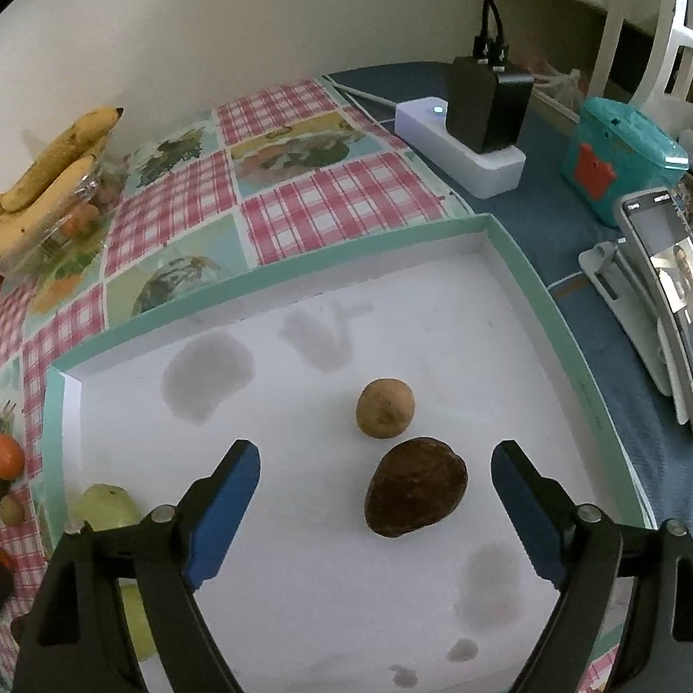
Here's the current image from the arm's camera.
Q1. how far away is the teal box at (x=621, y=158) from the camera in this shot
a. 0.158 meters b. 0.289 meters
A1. a

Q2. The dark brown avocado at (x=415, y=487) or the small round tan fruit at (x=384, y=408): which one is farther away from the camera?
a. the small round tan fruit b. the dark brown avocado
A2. a

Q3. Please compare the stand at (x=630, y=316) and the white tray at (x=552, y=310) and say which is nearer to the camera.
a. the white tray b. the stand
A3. a

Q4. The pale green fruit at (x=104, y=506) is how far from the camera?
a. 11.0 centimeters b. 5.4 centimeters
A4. a

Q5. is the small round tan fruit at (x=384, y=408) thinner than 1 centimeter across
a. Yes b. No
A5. b

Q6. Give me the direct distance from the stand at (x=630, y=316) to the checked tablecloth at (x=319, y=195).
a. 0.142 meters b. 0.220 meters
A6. b

